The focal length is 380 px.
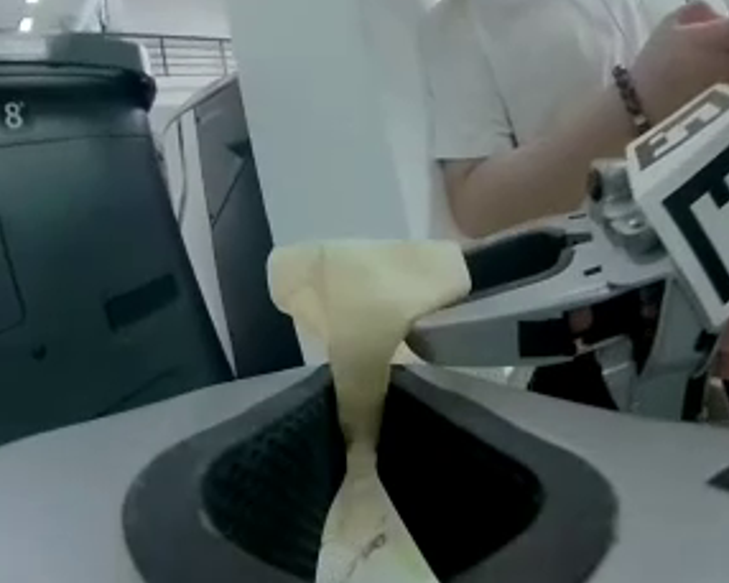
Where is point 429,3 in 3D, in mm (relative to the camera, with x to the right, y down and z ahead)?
(91, -376, 410)

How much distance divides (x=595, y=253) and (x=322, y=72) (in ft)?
1.149

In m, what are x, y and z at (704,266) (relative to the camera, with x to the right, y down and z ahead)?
(0.121, -0.001, 0.114)

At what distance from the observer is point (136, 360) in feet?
1.500

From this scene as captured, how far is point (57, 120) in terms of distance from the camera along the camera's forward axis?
34.1 centimetres

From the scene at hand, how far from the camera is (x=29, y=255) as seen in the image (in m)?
0.337

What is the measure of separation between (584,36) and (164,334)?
637 millimetres

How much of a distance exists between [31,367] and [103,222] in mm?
186

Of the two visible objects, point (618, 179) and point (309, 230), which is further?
point (309, 230)

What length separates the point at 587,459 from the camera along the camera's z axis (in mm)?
67

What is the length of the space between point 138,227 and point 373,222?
30.9 centimetres

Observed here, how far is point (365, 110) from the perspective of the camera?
0.368 m

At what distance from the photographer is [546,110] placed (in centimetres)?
36.9

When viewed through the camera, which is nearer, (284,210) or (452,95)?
(452,95)

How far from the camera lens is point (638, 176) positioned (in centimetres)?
12.7

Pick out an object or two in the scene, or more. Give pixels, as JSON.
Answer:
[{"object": "cream toothbrush", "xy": [358, 393]}]

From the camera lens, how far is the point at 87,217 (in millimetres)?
395

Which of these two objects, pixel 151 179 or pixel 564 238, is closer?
pixel 564 238
